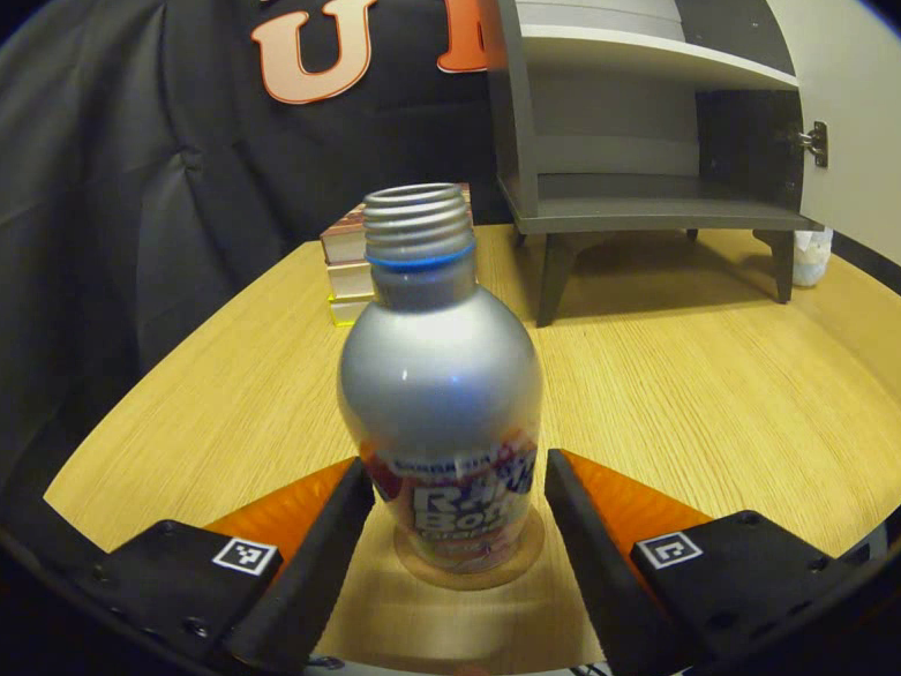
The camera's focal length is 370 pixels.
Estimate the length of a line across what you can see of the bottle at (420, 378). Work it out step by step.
Physical size ≈ 5.7 cm
Opposite edges: (338, 378), (540, 378)
Size in the image = 540 − 338 = 202 px
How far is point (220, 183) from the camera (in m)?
0.80
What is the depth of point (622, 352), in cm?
35.4
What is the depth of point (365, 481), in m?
0.13
